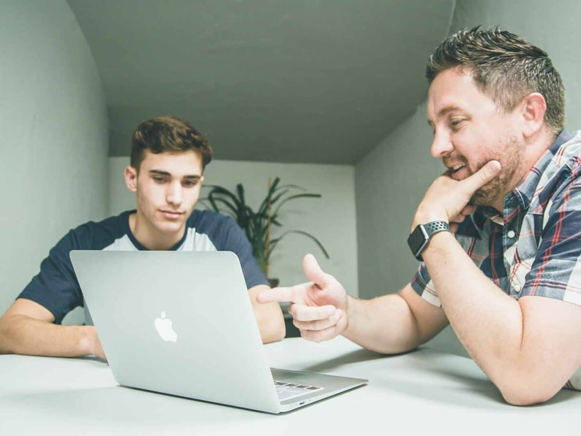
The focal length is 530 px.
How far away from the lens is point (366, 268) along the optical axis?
416 centimetres

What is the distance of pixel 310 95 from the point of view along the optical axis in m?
3.31

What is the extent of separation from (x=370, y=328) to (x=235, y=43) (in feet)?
6.74

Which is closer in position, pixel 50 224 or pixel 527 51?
pixel 527 51

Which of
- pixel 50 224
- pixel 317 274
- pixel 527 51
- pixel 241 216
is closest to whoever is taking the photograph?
pixel 317 274

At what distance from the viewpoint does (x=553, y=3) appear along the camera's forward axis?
185 centimetres

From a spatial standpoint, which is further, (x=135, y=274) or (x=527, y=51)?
(x=527, y=51)

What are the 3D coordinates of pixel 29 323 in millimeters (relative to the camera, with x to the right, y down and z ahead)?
(-671, 271, 1387)

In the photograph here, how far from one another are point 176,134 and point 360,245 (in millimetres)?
2612

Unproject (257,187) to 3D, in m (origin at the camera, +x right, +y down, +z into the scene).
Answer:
(-0.26, -0.24, 4.22)

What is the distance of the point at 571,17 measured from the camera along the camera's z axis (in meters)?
1.74

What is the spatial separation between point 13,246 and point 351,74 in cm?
204

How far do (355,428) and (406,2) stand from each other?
91.1 inches

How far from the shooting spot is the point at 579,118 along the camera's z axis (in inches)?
66.8

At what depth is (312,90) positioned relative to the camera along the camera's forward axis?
3.26 m

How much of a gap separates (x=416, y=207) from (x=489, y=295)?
2.44 meters

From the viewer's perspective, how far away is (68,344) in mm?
1285

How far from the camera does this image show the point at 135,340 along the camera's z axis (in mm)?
893

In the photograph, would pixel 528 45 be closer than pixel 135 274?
No

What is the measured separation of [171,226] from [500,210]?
3.79 feet

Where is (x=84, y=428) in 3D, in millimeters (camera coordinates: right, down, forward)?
(-277, 284, 723)

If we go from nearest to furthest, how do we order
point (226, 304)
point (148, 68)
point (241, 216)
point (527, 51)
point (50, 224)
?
1. point (226, 304)
2. point (527, 51)
3. point (50, 224)
4. point (148, 68)
5. point (241, 216)

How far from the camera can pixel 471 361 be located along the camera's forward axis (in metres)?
1.14
